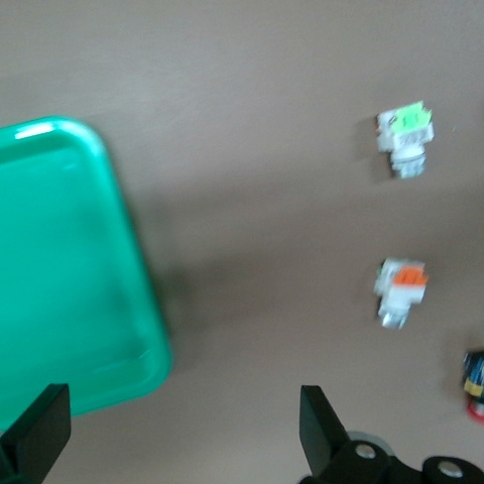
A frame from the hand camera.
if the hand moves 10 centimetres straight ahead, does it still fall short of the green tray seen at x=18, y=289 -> yes
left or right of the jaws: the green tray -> left
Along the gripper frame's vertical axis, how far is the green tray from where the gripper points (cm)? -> up 0.3 centimetres
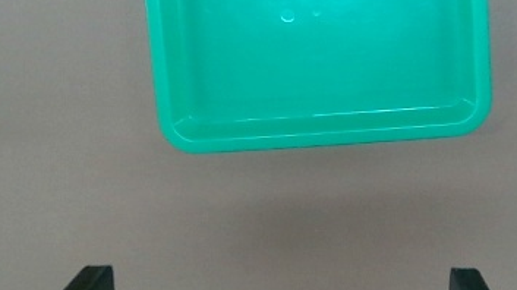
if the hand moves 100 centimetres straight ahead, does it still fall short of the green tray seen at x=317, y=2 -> no
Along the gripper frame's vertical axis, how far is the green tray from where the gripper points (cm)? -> up 9.1 centimetres
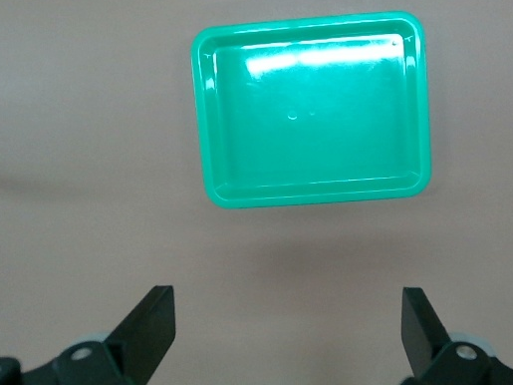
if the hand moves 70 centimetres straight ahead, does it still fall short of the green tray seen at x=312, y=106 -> no
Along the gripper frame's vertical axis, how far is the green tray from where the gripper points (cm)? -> up 9.1 centimetres
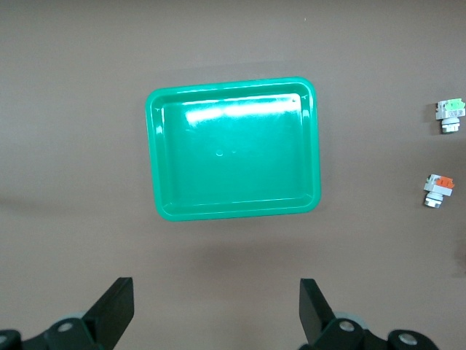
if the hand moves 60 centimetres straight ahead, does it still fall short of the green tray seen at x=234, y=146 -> no
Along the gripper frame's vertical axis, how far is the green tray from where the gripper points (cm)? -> up 9.1 centimetres
